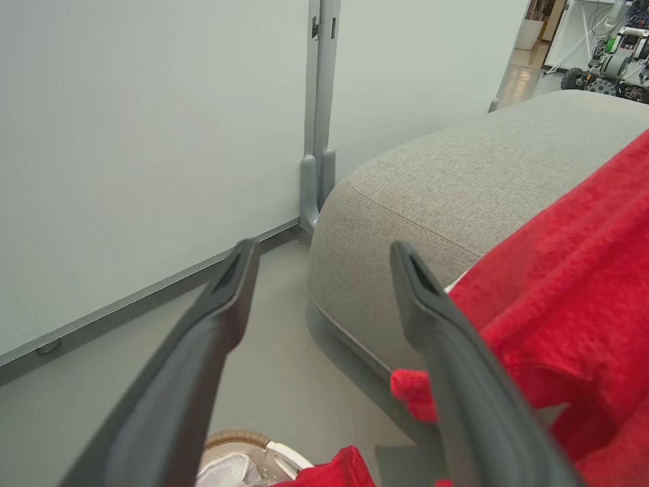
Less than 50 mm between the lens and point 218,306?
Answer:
No
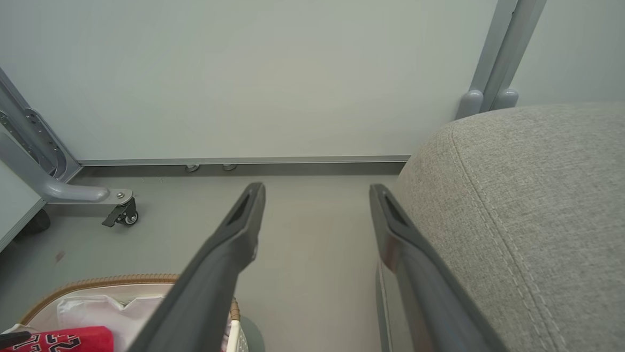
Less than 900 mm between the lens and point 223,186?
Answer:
Yes
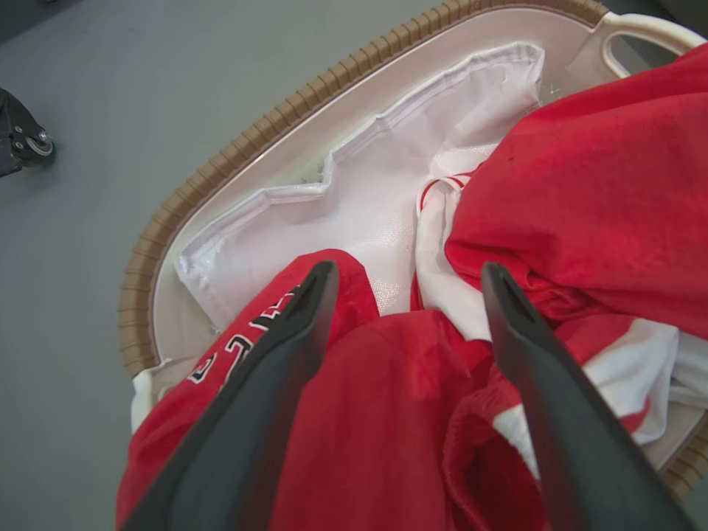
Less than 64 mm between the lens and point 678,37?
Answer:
No
